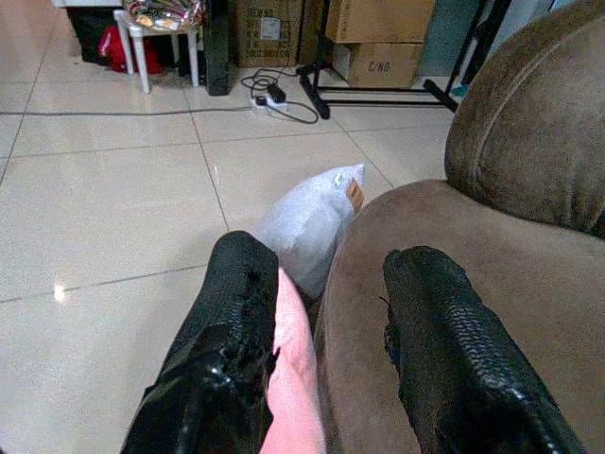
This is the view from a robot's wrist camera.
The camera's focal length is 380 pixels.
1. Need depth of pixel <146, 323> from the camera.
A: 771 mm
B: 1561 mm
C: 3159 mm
A
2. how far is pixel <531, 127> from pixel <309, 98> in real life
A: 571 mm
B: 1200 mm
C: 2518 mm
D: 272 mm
B
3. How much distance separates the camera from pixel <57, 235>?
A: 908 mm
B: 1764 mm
A
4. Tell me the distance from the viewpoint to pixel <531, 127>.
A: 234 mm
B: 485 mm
B
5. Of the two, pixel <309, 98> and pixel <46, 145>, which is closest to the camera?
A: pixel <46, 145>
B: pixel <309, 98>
A
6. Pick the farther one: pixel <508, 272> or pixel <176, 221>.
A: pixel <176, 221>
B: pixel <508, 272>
A
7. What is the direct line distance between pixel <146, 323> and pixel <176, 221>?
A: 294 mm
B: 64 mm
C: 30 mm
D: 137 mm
A
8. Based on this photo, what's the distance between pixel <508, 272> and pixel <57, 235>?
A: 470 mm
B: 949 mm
B
